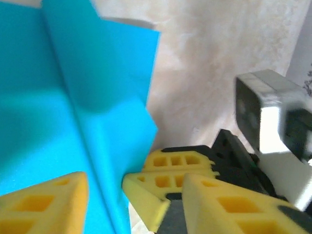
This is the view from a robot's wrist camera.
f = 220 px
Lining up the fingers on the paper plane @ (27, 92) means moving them 1.8 inches left and 1.4 inches up.
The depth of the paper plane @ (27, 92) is 3.6 inches.
